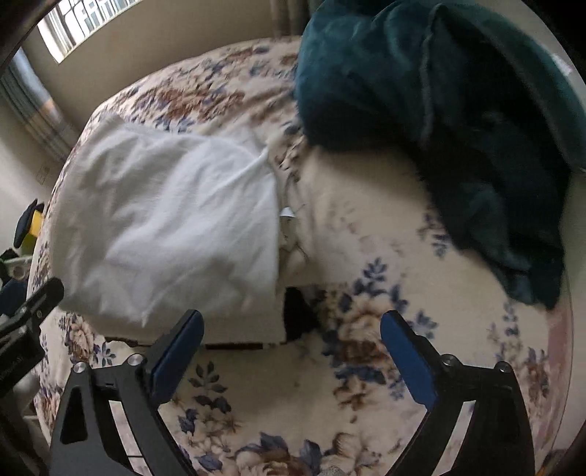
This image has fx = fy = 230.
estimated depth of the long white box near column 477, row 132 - Not in the image
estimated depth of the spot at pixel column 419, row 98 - 26.1 cm
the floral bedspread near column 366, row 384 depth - 29.9 cm
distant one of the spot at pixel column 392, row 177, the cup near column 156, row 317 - No cup in view
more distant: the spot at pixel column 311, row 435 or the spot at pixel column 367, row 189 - The spot at pixel column 367, row 189
